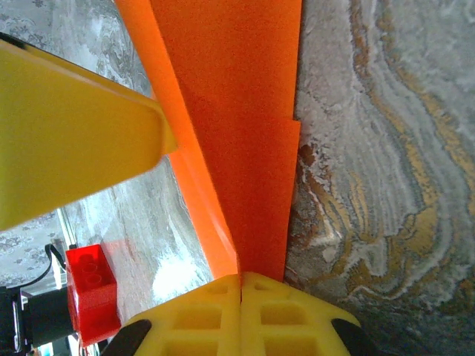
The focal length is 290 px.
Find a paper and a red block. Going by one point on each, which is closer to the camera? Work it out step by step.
Paper: at (237, 111), depth ≈ 8.0 cm
Red block: at (93, 293), depth ≈ 25.0 cm
Comparison: 8.0 < 25.0
Answer: paper
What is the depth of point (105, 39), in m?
0.22
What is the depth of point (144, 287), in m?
0.20
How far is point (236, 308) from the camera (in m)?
0.07
